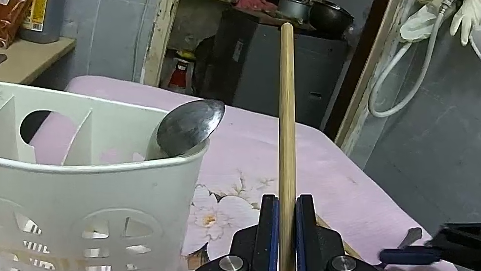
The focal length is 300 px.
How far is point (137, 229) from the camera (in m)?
0.120
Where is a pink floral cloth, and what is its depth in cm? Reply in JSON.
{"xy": [233, 159], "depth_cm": 38.1}
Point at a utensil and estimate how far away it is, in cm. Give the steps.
Position in the image: (192, 121)
Edges: (158, 145), (221, 102)
Apparent size = √((221 − 158)² + (145 − 102)²) = 76 px
True size ≈ 3.7 cm
Depth = focal length × true size / apparent size = 300 × 3.7 / 76 = 14.6 cm
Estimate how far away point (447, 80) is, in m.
0.876
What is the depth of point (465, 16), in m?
0.719
